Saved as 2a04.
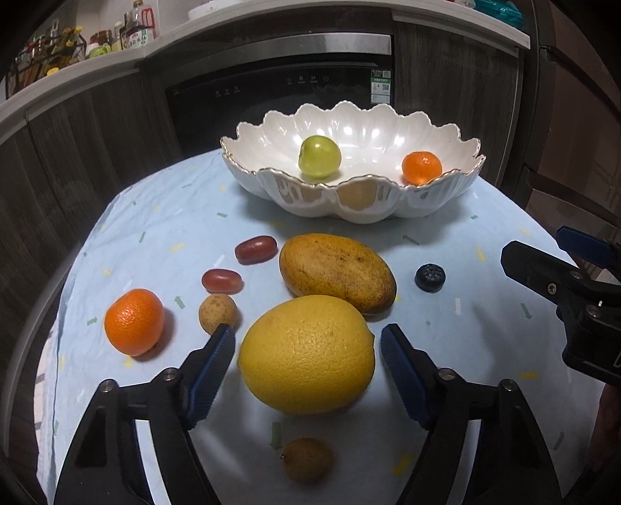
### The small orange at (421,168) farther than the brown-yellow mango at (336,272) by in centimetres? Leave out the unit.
7.9

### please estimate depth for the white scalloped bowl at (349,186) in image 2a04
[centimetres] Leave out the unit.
13.4

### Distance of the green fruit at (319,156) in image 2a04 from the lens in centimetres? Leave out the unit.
22.6

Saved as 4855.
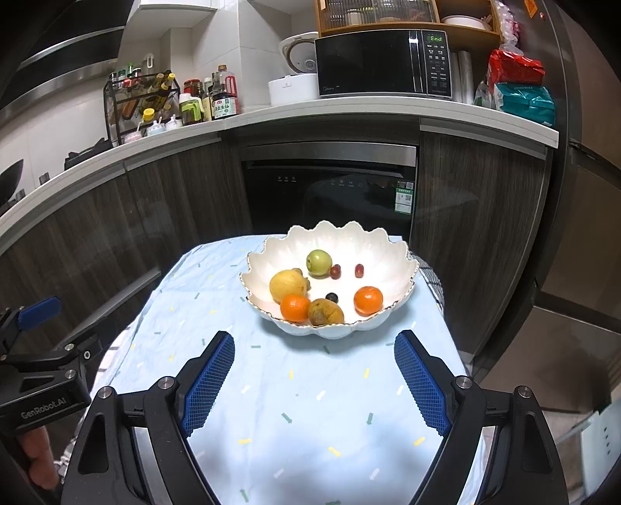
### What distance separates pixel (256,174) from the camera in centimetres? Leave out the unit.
76.1

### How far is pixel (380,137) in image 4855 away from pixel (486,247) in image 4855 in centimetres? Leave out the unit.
37.9

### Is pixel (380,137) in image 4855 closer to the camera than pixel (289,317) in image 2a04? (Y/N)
N

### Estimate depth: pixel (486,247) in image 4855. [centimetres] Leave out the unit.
48.4

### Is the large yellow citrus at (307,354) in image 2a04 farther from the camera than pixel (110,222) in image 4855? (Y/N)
N

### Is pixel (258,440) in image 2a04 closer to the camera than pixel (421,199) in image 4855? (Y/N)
Y

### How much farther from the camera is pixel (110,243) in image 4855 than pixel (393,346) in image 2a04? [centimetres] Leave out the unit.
38.1

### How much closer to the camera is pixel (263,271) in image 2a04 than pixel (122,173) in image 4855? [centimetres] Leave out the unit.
27.9

